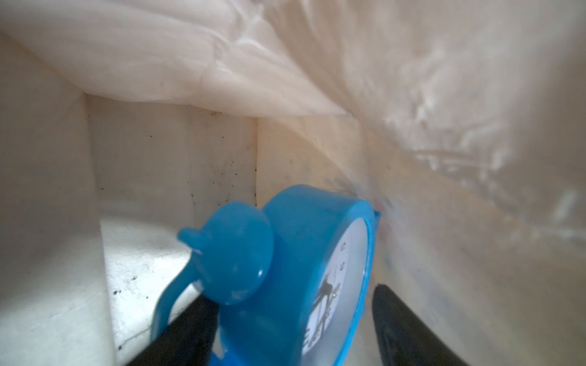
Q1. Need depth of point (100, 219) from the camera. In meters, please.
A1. 0.131

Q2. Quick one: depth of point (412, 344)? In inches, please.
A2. 2.5

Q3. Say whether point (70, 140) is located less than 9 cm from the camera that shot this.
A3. No

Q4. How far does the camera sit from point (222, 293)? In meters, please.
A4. 0.073

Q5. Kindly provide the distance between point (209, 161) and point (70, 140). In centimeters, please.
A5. 8.7

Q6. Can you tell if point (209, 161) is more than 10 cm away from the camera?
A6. Yes

